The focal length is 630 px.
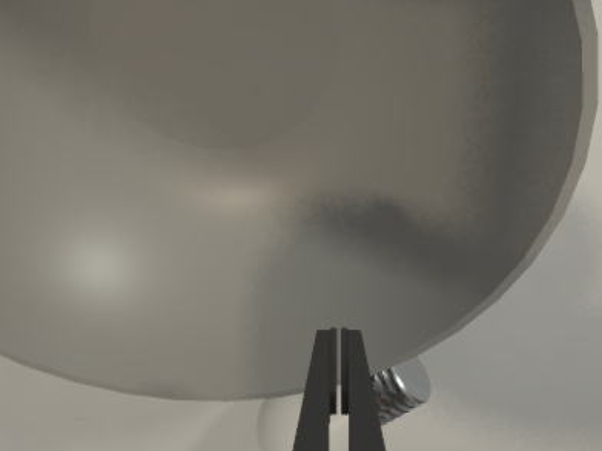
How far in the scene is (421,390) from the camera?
0.25m

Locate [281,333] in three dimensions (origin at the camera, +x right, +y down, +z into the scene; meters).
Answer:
(-0.006, 0.034, 0.202)

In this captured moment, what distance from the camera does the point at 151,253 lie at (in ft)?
0.68

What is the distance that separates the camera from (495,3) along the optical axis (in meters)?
0.14

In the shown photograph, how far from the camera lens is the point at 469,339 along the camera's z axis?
275mm

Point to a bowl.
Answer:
[201, 95]

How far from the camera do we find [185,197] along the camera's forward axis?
21.0 cm

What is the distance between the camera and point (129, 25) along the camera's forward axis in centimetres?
17.7

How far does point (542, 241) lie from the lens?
0.15 meters

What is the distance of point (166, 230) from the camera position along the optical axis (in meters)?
0.21
